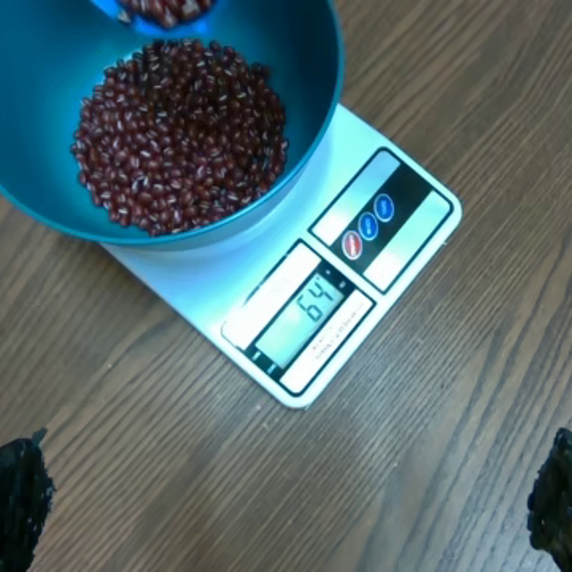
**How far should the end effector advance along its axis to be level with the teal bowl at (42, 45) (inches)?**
~8.5 inches

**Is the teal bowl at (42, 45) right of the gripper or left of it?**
Left

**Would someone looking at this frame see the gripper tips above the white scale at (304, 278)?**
No

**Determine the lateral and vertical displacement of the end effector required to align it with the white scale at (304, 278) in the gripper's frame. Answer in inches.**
Right 0.1 inches, then down 1.9 inches

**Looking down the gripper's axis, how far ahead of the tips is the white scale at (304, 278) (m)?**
~0.185 metres

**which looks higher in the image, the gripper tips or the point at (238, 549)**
The gripper tips

